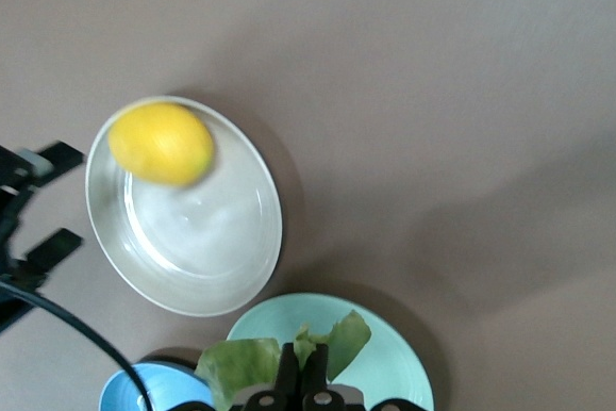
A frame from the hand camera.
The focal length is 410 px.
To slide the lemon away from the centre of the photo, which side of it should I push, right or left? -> Right
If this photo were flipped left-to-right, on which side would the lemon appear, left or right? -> Right
